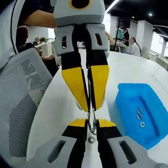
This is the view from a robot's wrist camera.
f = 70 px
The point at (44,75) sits 268 mm from the camera.
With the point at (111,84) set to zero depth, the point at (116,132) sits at -195 mm.
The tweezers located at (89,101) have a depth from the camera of 78 mm.
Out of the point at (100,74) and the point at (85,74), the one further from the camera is the point at (85,74).
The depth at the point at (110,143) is 45 mm.
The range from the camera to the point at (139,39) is 2611 mm.
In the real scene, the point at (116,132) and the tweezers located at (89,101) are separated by 47 mm, point to point.
